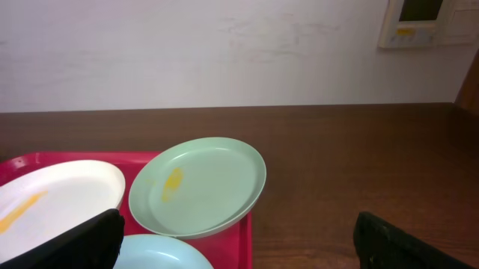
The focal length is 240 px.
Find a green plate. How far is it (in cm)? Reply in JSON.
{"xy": [197, 187], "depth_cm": 34.9}
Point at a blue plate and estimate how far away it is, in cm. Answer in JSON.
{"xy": [152, 251], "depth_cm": 25.8}
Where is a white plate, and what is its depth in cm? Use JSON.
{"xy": [55, 197], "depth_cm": 34.4}
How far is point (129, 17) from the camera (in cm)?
53.0
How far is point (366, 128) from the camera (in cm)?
51.8
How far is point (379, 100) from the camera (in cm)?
63.5
